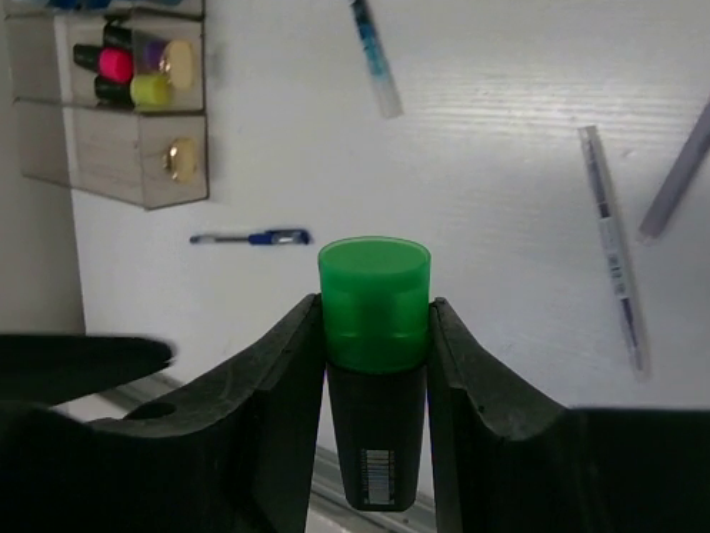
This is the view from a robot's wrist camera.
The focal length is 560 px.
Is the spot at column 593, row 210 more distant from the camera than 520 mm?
No
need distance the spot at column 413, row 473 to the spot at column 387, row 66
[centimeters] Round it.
29 cm
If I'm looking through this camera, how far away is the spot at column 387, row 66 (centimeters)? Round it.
38 cm
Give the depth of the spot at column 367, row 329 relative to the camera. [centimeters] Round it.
13 cm
